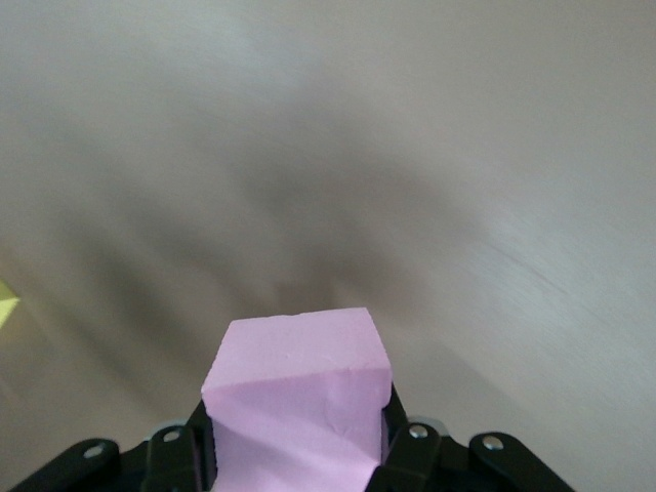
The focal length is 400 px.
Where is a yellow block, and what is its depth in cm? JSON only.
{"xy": [7, 297], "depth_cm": 32.3}
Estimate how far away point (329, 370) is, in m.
0.131
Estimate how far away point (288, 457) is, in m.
0.135
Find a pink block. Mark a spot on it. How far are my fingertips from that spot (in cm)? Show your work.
Where the fingertips would meet: pixel (304, 392), depth ≈ 16.4 cm
Pink block: pixel (297, 386), depth ≈ 13.0 cm
Forward = object depth − fingertip depth = 13.0 − 16.4 = -3.4 cm
Right of the fingertips ≈ 0.0 cm
Down from the fingertips ≈ -1.4 cm
Distance = √(forward² + right² + down²) = √((-3.4)² + 0.0² + (-1.4)²) = 3.7 cm
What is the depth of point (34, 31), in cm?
30.3
